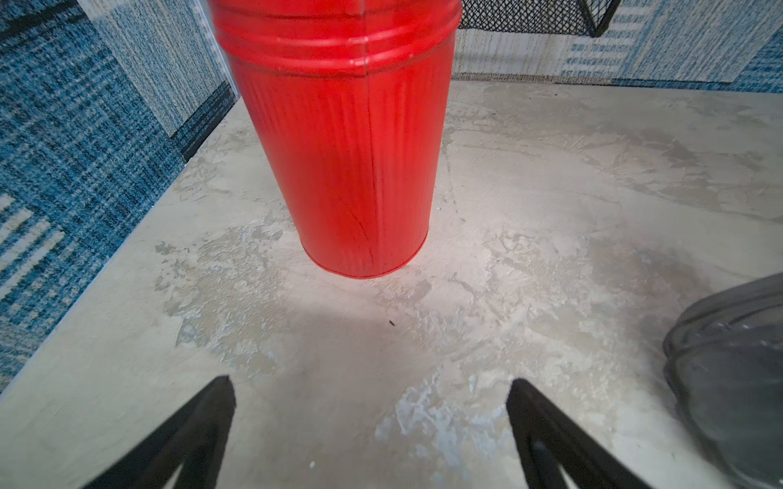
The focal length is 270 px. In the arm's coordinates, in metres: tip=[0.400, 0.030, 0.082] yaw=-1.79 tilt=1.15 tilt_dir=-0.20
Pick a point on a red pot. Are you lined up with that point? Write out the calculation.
Red pot: pixel (351, 148)
Where the gripper would land if it went straight down: (383, 420)
Gap right in the image: about -0.010 m
Gap up in the image: about 0.080 m
Image right, in the arm's axes = (cos(yaw), sin(yaw)) = (cos(-1.79), sin(-1.79)) = (-0.217, -0.976)
Image up, in the arm's axes = (-sin(yaw), cos(yaw)) = (0.976, -0.217)
Move = gap right * image right + gap up * image up = -0.010 * (-0.217, -0.976) + 0.080 * (0.976, -0.217) = (0.080, -0.008) m
New position = tip + move = (0.400, 0.030) + (0.080, -0.008) = (0.480, 0.022) m
Length of the move = sqrt(0.080^2 + (-0.008)^2) = 0.080 m
Lined up (within 0.02 m)? 0.080 >= 0.02, so no
